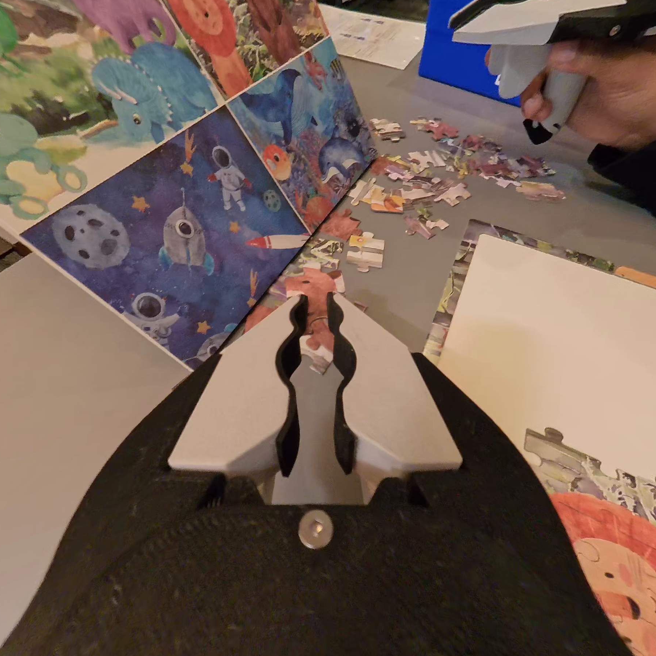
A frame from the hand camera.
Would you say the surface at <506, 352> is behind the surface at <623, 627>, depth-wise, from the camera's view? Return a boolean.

true

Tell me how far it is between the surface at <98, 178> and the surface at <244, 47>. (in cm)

15.0

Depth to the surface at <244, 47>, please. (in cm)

21.2

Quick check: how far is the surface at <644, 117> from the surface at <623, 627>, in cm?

35.1

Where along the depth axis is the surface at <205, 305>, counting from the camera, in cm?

19.5

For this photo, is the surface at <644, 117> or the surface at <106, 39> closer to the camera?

surface at <106, 39>

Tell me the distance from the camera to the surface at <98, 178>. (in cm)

15.3

